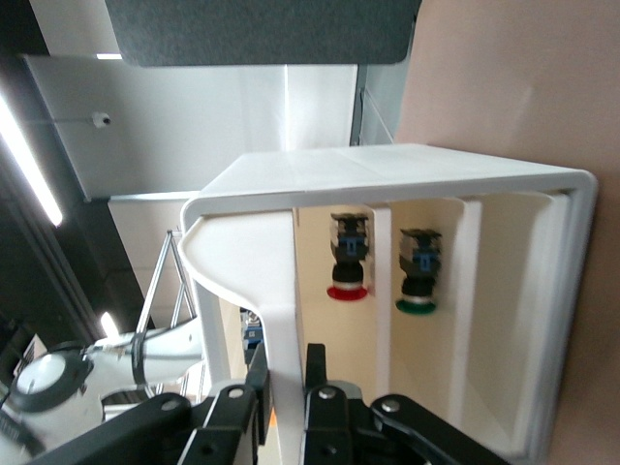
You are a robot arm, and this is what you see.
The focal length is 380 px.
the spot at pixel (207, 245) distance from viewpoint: 20.2cm
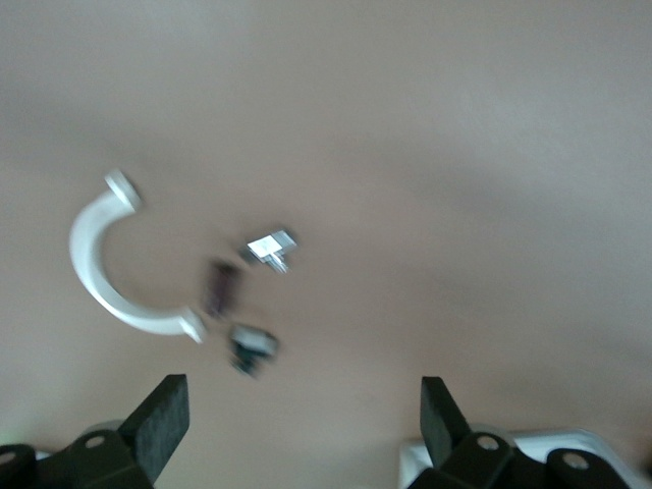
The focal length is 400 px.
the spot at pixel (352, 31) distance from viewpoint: 36.5cm
